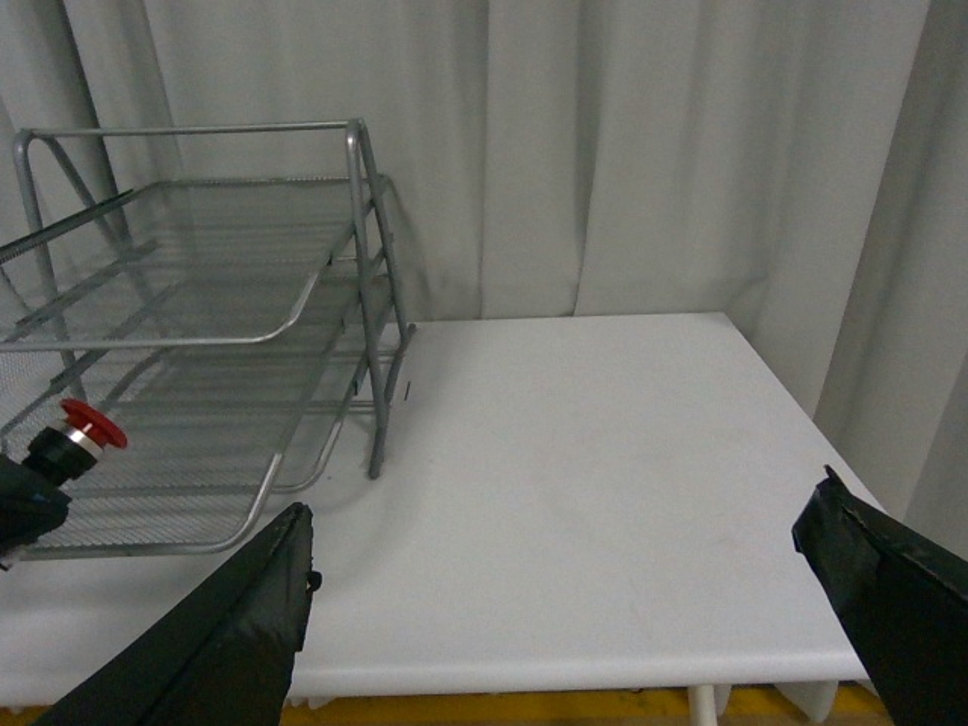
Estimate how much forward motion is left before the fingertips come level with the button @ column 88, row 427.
16.6 centimetres.

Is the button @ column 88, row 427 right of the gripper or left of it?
Left.

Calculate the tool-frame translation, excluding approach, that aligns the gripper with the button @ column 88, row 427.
20.6 centimetres to the left, 10.3 centimetres down.

